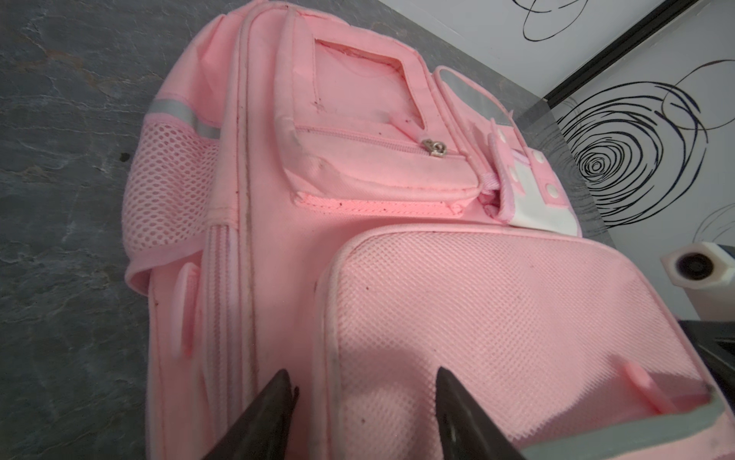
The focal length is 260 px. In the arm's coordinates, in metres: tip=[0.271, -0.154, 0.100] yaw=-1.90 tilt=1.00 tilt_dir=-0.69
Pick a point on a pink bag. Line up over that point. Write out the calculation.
Pink bag: at (350, 227)
Where the gripper would land: (363, 382)
Gap right in the picture: about -0.003 m
Gap up in the picture: about 0.061 m
Picture right, in the arm's axes = (cos(yaw), sin(yaw)) = (cos(-1.90), sin(-1.90)) = (-0.323, -0.946)
Picture up, in the arm's axes = (-sin(yaw), cos(yaw)) = (0.946, -0.323)
Move = gap right * picture right + gap up * picture up = -0.003 * (-0.323, -0.946) + 0.061 * (0.946, -0.323) = (0.059, -0.017) m
New position = tip + move = (0.271, -0.154) + (0.059, -0.017) = (0.330, -0.171) m
Length of the move = sqrt(0.059^2 + (-0.017)^2) = 0.061 m
Lined up before the move (within 0.02 m)? 0.061 >= 0.02, so no
